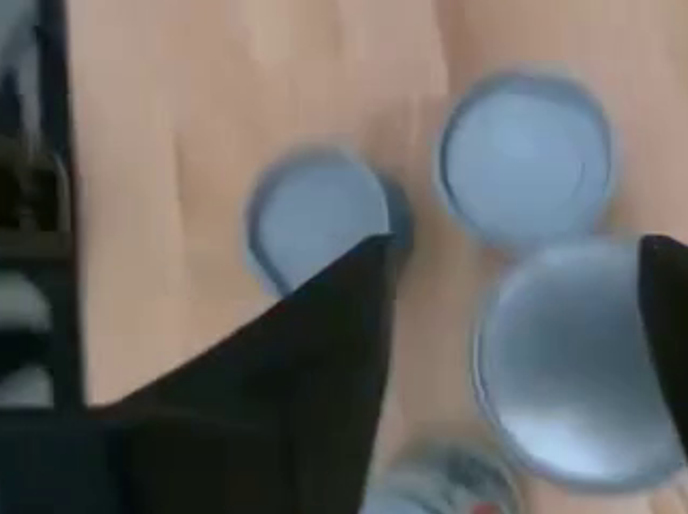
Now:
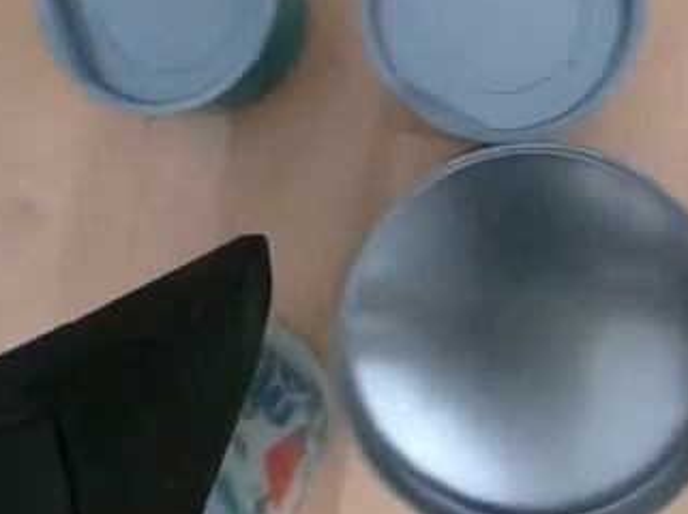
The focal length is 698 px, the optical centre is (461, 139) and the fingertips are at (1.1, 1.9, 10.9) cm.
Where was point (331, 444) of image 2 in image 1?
[520, 507]
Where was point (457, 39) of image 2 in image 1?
[505, 191]
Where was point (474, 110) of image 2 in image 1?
[531, 229]
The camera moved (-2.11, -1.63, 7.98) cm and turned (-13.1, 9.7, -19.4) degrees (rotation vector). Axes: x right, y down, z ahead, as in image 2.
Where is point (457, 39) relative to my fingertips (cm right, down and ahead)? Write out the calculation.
Match in image 1: (505, 191)
Lens distortion: small
With the camera's turn undone = (505, 191) rotated by (13.1, -9.7, 19.4) degrees = (395, 25)
Disparity in x = 395 - 457 = -62 px
Pixels from centre = 395 - 461 = -66 px
Depth = (focal length · move right - pixels from centre · move ahead) / disparity = (698 · (-2.11) - (-66) · 7.98) / (-62) = (-1472.78 - (-526.68)) / (-62) = -946.1 / (-62) = 15.3 cm
Right of the camera = (x - centre x) · depth / focal length = (457 - 461) · 15.3 / 698 = -0.1 cm
Down from the camera = (y - centre y) · depth / focal length = (39 - 139) · 15.3 / 698 = -2.2 cm
From the fingertips = (right, down, depth) - fingertips = (-0.1, -2.2, 15.3) - (1.1, 1.9, 10.9) = (-1.2, -4.1, 4.4) cm
Between the fingers? no
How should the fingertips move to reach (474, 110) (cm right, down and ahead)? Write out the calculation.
Match in image 1: (531, 229)
Lens distortion: small
With the camera's turn undone = (531, 229) rotated by (13.1, -9.7, 19.4) degrees = (407, 69)
Disparity in x = 407 - 474 = -67 px
Pixels from centre = 407 - 461 = -54 px
Depth = (focal length · move right - pixels from centre · move ahead) / disparity = (698 · (-2.11) - (-54) · 7.98) / (-67) = (-1472.78 - (-430.92)) / (-67) = -1041.86 / (-67) = 15.6 cm
Right of the camera = (x - centre x) · depth / focal length = (474 - 461) · 15.6 / 698 = 0.3 cm
Down from the camera = (y - centre y) · depth / focal length = (110 - 139) · 15.6 / 698 = -0.6 cm
From the fingertips = (right, down, depth) - fingertips = (0.3, -0.6, 15.6) - (1.1, 1.9, 10.9) = (-0.8, -2.5, 4.7) cm
Between the fingers? no
